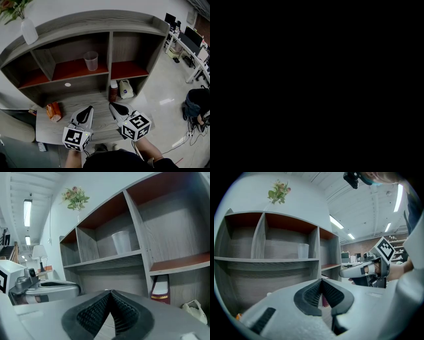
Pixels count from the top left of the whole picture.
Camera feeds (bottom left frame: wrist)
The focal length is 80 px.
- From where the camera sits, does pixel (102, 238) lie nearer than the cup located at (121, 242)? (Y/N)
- N
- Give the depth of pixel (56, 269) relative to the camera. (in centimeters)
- In this image, the depth of pixel (56, 269) is roughly 122.1 centimeters.
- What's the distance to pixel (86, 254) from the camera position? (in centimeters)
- The z-distance from the camera to pixel (86, 254) is 42.0 centimeters.
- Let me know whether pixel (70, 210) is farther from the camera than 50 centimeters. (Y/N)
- Y
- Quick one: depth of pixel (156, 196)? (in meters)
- The camera sees pixel (156, 196) at a depth of 0.222 meters.
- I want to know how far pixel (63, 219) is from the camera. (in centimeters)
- The z-distance from the camera to pixel (63, 219) is 88.9 centimeters.
